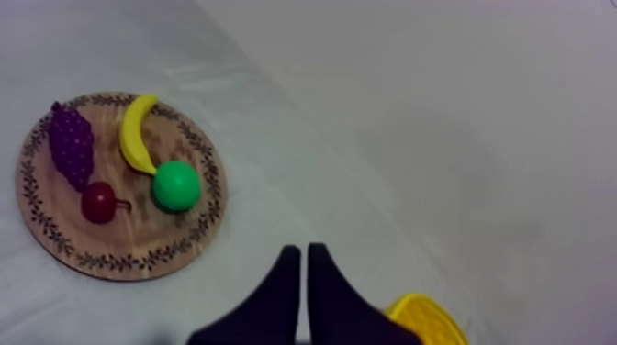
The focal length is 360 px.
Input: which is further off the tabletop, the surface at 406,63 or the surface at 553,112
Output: the surface at 553,112
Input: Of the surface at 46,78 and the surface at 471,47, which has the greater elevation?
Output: the surface at 471,47
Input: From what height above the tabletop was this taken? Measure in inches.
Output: 17 in
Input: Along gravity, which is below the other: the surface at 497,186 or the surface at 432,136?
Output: the surface at 432,136
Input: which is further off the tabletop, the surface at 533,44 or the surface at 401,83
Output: the surface at 533,44
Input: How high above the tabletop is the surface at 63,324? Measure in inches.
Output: 0 in
